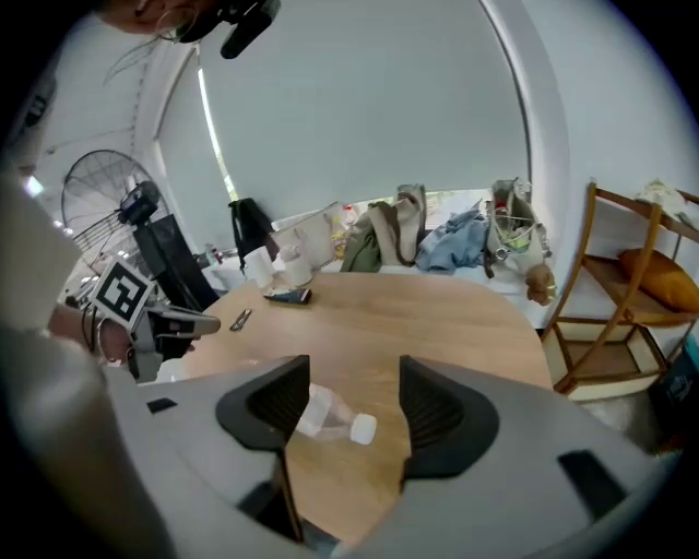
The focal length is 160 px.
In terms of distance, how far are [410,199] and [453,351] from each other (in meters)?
0.50

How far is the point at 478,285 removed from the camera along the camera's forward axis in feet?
1.06

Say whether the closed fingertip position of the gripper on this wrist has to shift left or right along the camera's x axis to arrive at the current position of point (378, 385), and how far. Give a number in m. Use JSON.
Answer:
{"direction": "right", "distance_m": 0.042}

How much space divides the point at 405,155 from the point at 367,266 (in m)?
0.47

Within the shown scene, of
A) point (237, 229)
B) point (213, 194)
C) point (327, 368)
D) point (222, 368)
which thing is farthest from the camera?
point (213, 194)

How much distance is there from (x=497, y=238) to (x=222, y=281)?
2.12 m

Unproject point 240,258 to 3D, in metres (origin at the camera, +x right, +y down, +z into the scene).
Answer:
(-0.808, -0.150, 1.046)

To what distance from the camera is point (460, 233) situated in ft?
1.49

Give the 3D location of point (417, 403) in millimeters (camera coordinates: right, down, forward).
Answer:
(32, 62, 67)

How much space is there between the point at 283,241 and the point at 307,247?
105mm

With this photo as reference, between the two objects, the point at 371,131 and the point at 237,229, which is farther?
the point at 237,229

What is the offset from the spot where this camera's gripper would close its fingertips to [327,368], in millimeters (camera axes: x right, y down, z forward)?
(-37, 95, 145)

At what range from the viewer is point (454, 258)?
450 mm

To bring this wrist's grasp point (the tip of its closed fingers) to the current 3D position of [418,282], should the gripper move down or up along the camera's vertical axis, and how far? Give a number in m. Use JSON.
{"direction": "up", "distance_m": 0.045}

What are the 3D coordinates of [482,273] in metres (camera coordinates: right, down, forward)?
(0.421, -0.018, 0.460)

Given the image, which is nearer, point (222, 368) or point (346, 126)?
point (222, 368)

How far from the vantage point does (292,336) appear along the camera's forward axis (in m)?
0.33

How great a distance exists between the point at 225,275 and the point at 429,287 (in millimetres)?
1734

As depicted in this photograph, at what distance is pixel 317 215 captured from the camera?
2.298 feet

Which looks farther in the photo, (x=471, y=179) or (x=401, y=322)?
(x=471, y=179)

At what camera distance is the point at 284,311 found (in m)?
0.42

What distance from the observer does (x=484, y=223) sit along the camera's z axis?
0.46 meters

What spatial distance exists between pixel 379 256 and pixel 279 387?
0.58 meters

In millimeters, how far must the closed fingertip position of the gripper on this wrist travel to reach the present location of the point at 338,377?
164

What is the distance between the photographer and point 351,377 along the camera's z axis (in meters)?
0.23

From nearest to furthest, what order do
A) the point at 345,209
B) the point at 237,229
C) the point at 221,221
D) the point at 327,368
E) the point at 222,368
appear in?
the point at 327,368 → the point at 222,368 → the point at 345,209 → the point at 237,229 → the point at 221,221

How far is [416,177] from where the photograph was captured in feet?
1.86
